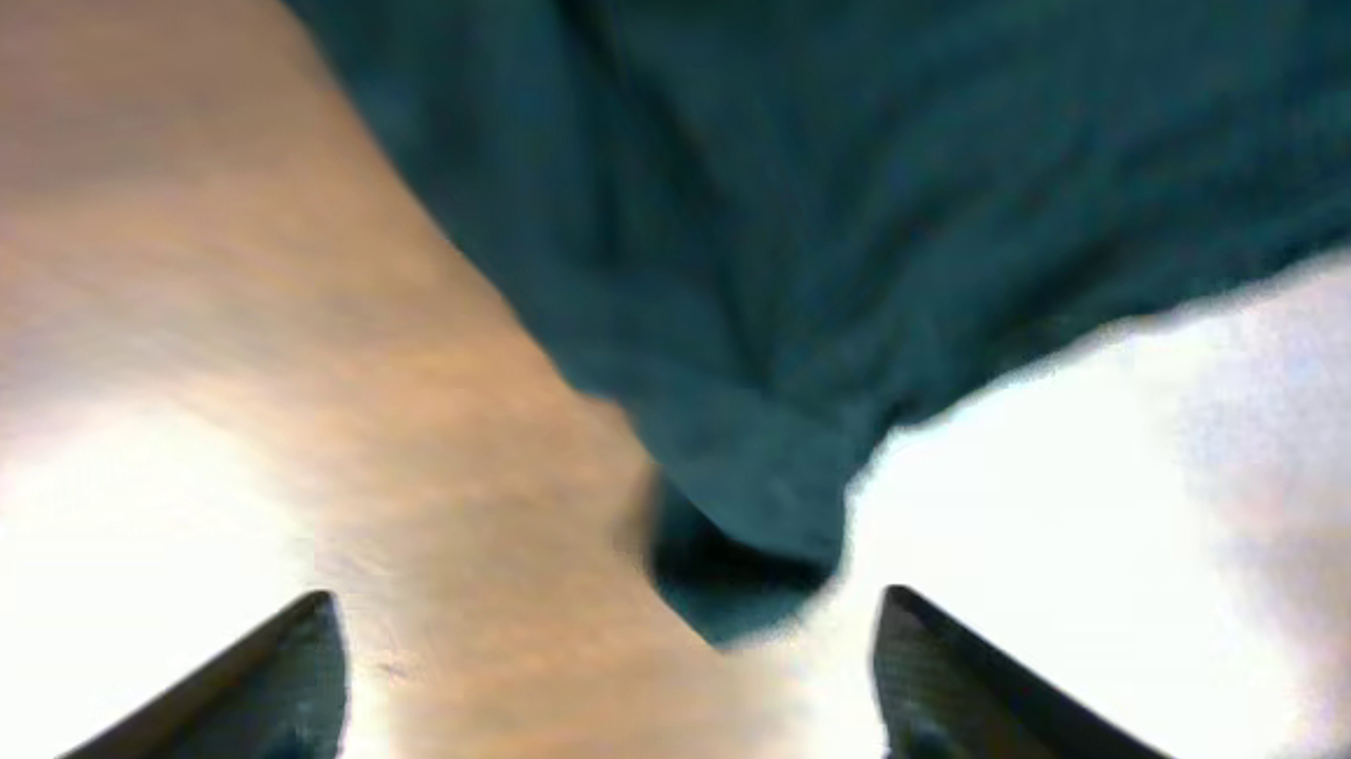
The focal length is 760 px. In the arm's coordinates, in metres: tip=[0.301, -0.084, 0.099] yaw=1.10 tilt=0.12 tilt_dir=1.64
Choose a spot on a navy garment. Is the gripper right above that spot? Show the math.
Navy garment: pixel (811, 171)
Spot straight below the gripper: (568, 332)
Gap right in the picture ≈ 0.059 m
Gap up in the picture ≈ 0.040 m
Picture right, in the arm's axes = (cos(yaw), sin(yaw)) = (cos(1.10), sin(1.10)) = (0.454, 0.891)
Picture up, in the arm's axes = (-sin(yaw), cos(yaw)) = (-0.891, 0.454)
Move = gap right · picture right + gap up · picture up = 0.059 · (0.454, 0.891) + 0.040 · (-0.891, 0.454) = (-0.009, 0.071) m
New position = tip + move = (0.301, -0.084) + (-0.009, 0.071) = (0.292, -0.013) m
Length of the move = √((-0.009)² + 0.071²) = 0.072 m
Lined up (within 0.02 m)? 0.072 ≥ 0.02, so no
